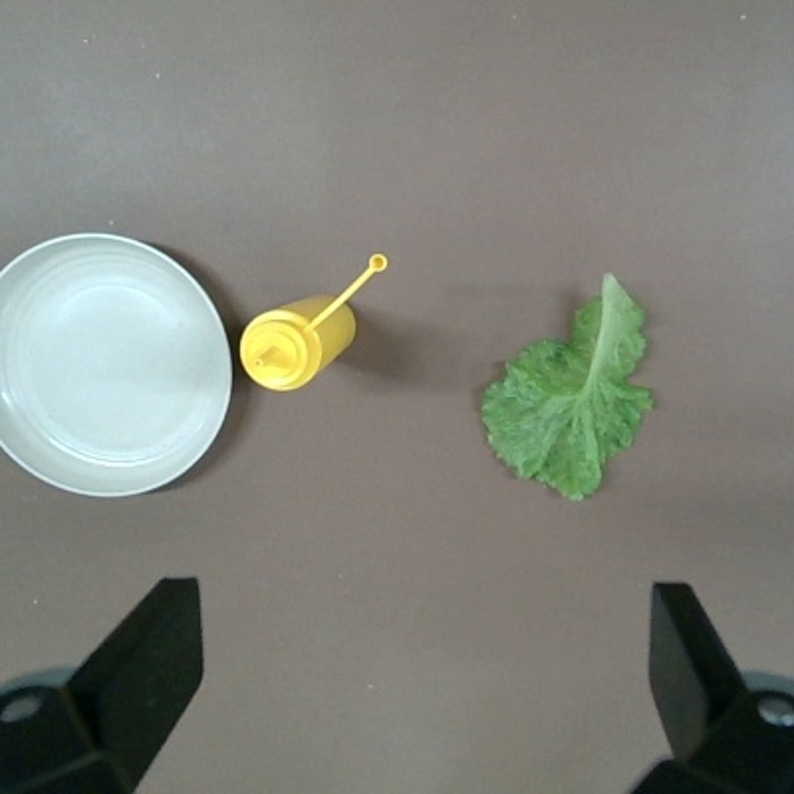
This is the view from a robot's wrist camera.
Prompt: If a pointer landed on the yellow squeeze bottle at (x=290, y=342) when it was meant for the leaf, which direction would correct it, right or left?
Response: right

Prompt: If the yellow squeeze bottle at (x=290, y=342) started tipping sideways toward the leaf, which side of the yellow squeeze bottle at (x=290, y=342), right or left as the camera sees it, would need a brace?
Response: right

